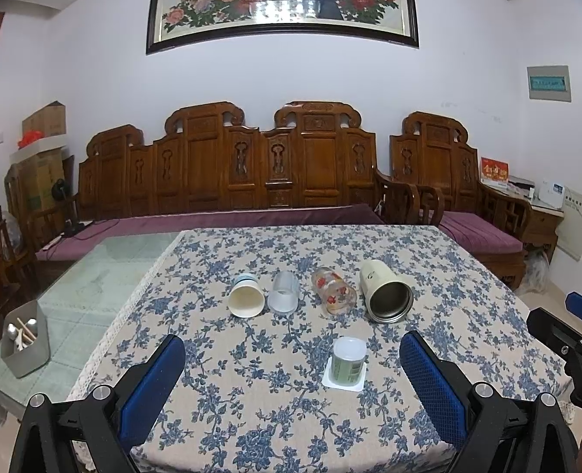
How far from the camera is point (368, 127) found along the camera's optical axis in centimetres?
154.1

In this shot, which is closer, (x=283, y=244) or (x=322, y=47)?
(x=283, y=244)

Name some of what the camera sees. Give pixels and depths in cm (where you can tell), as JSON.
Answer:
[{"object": "carved wooden sofa", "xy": [250, 169], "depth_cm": 155.2}, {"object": "small green-labelled cup", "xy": [348, 362], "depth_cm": 32.2}, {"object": "cream steel-lined mug", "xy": [386, 291]}, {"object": "white paper cup", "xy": [246, 298], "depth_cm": 49.2}, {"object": "blue-flowered cloth", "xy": [276, 403], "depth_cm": 31.7}, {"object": "clear plastic cup", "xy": [284, 293]}]

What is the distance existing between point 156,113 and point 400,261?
66.69 inches

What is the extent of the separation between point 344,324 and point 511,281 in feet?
4.298

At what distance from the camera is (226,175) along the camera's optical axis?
1.554 metres

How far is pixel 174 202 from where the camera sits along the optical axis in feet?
5.157

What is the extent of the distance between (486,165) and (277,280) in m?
1.853

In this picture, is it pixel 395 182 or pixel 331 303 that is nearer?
pixel 331 303

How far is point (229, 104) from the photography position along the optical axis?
4.814 feet

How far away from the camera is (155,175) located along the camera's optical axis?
1.544 metres

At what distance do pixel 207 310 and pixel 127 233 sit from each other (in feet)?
3.529

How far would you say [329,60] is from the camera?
1397mm

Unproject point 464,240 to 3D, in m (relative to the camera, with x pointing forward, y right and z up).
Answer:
(1.057, 0.808, -0.003)

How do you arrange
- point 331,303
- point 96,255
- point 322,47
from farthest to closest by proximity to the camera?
point 322,47 > point 96,255 > point 331,303

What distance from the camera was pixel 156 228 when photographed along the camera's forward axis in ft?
4.353

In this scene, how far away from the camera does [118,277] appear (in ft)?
2.090

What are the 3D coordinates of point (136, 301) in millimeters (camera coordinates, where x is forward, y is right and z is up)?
(532, -359, -143)
